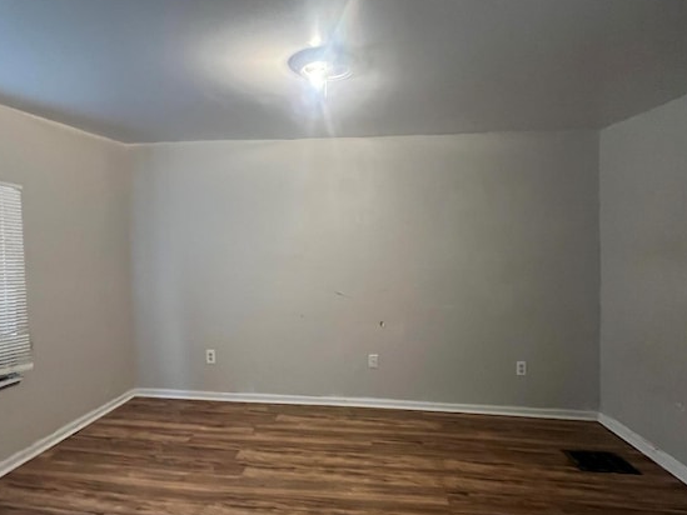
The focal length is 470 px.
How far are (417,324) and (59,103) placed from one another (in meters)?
2.99

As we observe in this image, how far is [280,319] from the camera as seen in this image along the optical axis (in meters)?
4.07

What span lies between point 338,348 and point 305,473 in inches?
52.3

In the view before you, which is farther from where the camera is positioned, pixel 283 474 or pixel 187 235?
pixel 187 235

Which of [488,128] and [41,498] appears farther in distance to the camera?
[488,128]

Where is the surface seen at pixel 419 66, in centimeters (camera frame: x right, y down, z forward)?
(36, -91, 226)

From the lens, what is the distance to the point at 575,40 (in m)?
1.99

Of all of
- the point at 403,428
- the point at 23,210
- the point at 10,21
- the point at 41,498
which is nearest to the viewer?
the point at 10,21

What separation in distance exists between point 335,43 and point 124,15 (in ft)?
2.67

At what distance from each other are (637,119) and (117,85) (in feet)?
10.7

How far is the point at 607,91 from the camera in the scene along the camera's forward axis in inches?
107

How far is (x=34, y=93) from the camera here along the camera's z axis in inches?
100

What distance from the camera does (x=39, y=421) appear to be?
3.07 metres

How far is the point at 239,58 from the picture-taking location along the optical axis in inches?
82.7

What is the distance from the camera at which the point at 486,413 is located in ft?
12.8

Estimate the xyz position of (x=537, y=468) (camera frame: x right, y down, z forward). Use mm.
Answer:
(1197, 1305, 2947)

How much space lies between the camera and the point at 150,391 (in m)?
4.22

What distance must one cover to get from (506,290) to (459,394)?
0.94m

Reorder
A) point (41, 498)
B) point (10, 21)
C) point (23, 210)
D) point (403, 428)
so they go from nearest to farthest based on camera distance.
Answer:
point (10, 21)
point (41, 498)
point (23, 210)
point (403, 428)

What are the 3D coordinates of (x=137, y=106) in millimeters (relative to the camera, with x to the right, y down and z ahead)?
(-1277, -932, 2857)

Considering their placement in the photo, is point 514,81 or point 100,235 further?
point 100,235

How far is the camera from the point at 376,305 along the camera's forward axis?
13.1 ft

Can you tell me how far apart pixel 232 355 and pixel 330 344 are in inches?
35.2
